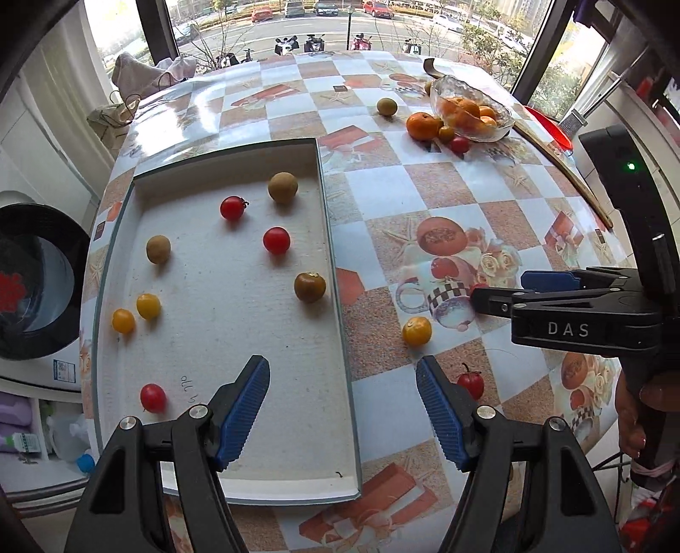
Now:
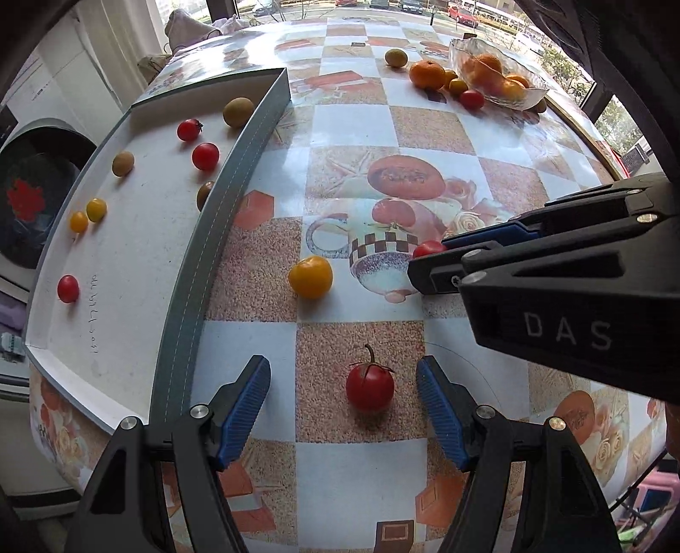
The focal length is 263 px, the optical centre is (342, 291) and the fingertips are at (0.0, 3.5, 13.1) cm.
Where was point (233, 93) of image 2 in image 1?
[260, 163]
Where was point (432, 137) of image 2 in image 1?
[445, 193]
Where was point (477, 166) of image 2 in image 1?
[480, 212]
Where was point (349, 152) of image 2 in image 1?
[396, 221]
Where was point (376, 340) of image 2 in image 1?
[460, 358]
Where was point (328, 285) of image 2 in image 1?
[430, 335]
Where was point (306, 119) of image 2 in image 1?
[344, 189]
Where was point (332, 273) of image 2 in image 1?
[431, 326]
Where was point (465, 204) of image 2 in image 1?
[482, 248]
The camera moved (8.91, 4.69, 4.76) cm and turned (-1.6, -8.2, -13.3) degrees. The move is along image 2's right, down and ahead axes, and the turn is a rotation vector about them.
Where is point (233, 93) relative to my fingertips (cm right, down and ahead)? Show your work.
Match in image 1: (260, 163)
Lens distortion: too large to triangulate
Depth by eye ~ 18.5 cm
Right of the camera ~ -10.6 cm
Down from the camera ~ -19.2 cm
Offset = (right, down, depth) - fingertips = (-10.6, -19.2, 18.5) - (0.0, 3.5, 13.1) = (-10.6, -22.7, 5.4) cm
Would closing now pinch that exact spot? no
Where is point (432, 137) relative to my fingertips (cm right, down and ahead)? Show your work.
Match in image 1: (445, 193)
Lens distortion: significant, but it mostly cancels in the depth
Corrected for the turn = (445, 193) rotated by (1.6, 8.2, 13.3) degrees = (516, 210)
Parallax in x = 516 - 432 = 84 px
Pixels from centre = 516 - 342 = 174 px
Depth = (focal length * move right - pixels from centre * move ahead) / parallax = (263 * 8.91 - 174 * 4.76) / 84 = (2343.33 - 828.24) / 84 = 1515.09 / 84 = 18.0 cm
Right of the camera ~ 7.4 cm
Down from the camera ~ -12.6 cm
Offset = (right, down, depth) - fingertips = (7.4, -12.6, 18.0) - (0.0, 3.5, 13.1) = (7.4, -16.1, 4.9) cm
Would closing now pinch that exact spot? no
